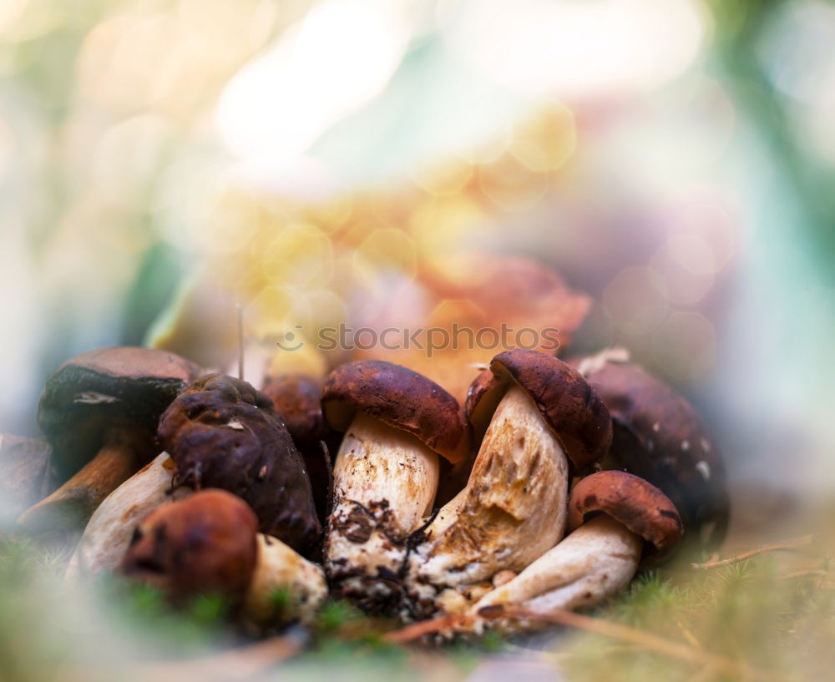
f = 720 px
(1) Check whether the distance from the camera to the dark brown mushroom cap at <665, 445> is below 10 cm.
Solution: No
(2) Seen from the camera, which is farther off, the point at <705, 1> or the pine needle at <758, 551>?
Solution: point at <705, 1>
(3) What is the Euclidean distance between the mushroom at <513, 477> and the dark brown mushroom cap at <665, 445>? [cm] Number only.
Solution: 8.0
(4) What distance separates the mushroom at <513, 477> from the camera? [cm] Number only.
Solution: 24.2
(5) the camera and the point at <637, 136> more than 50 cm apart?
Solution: No
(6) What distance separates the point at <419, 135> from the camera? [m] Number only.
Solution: 0.359
